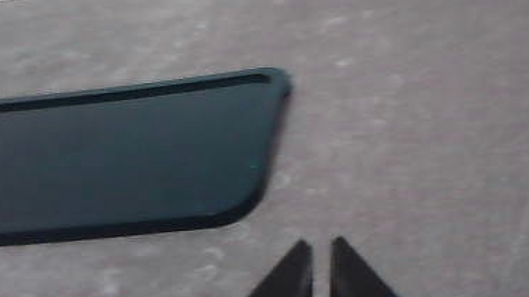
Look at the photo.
If a hand at the photo's centre reaches for the black tray @ [163, 155], does it go right or left?
left

Suppose the image is cut in two down the middle and only the right piece is saved. Is the part of the black tray @ [163, 155] in the saved piece?
no

